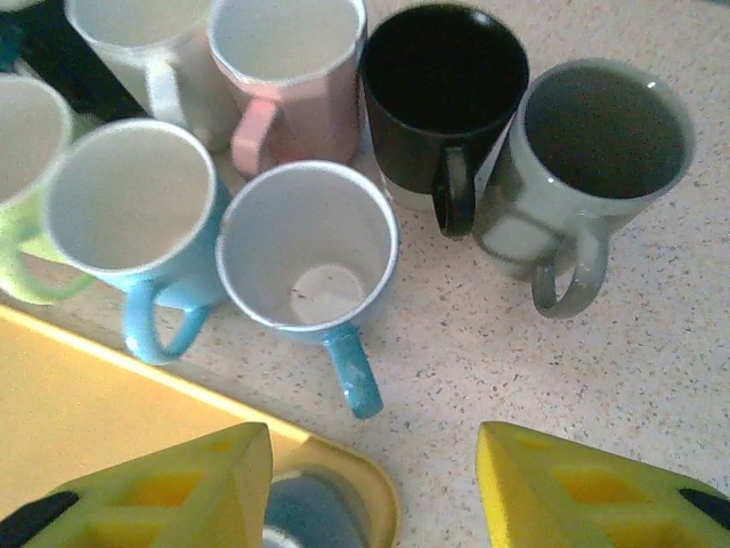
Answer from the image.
(1) Seen from the camera, does reaching the pale mug at column 288, row 54 from its left put the hand between the black mug at column 445, row 69 and the pale mug at column 288, row 54?
a. no b. yes
Solution: a.
(2) Which way would a fan aimed from the black mug at column 445, row 69 at the pale mug at column 288, row 54 push the air, right or left as seen by the camera?
a. left b. right
Solution: a.
